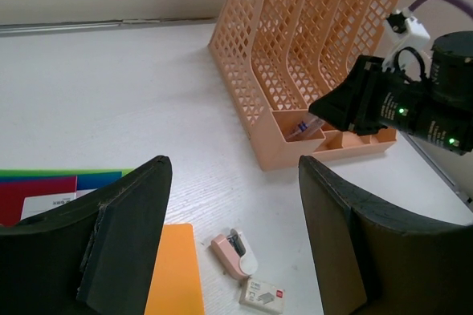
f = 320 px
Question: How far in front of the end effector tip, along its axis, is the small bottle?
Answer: ~0.230 m.

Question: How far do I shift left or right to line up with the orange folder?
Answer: Left 0.072 m.

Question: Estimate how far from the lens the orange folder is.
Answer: ~0.343 m.

